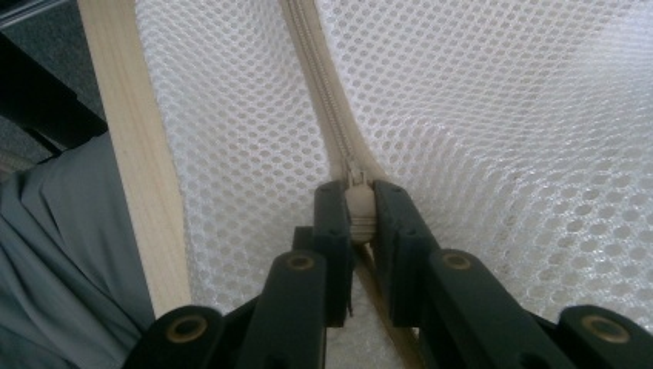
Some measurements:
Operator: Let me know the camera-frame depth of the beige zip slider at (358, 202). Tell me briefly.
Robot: Looks like 9.0 cm.
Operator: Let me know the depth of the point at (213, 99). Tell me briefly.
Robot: Looks like 10.8 cm.
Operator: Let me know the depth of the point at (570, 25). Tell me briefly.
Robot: Looks like 13.2 cm.
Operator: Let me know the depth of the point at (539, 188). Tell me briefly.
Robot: Looks like 11.0 cm.
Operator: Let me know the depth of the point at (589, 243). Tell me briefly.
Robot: Looks like 10.6 cm.
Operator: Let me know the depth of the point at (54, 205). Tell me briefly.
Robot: Looks like 21.4 cm.
